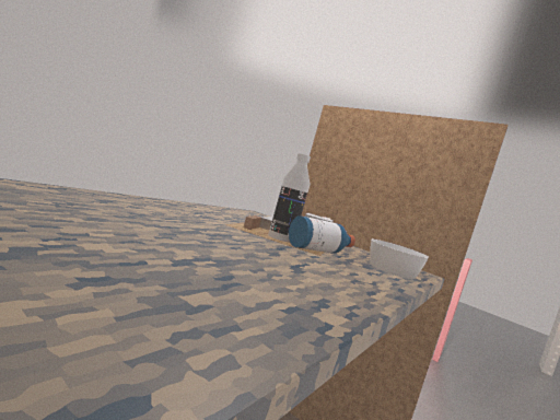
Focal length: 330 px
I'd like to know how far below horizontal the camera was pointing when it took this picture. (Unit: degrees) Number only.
5
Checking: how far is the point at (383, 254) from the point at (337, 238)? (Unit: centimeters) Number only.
10.4
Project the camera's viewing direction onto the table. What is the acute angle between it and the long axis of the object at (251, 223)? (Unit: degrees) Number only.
13
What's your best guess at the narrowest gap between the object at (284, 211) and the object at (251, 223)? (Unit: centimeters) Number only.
4.1
